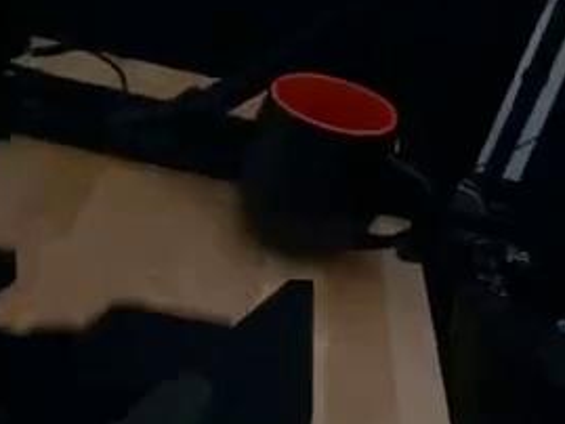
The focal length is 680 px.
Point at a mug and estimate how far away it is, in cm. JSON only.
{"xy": [324, 177], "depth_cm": 44.4}
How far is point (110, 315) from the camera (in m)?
0.18
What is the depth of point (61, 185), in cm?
49.1
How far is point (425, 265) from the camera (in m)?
0.52
